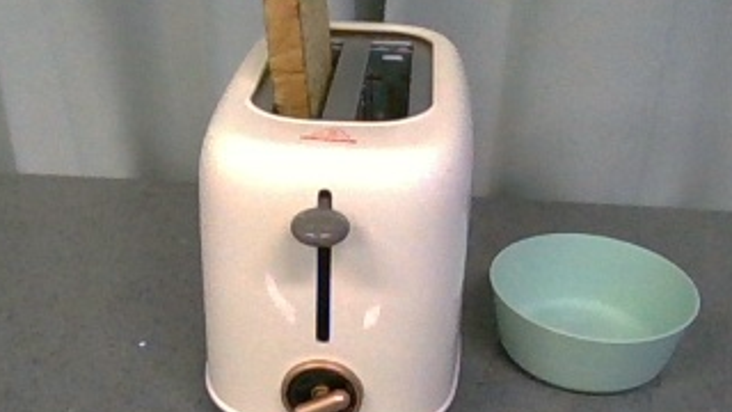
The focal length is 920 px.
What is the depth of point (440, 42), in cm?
52.1
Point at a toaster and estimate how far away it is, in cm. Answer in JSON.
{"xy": [332, 216], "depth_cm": 37.2}
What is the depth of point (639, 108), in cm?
68.0
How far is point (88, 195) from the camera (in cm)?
72.8
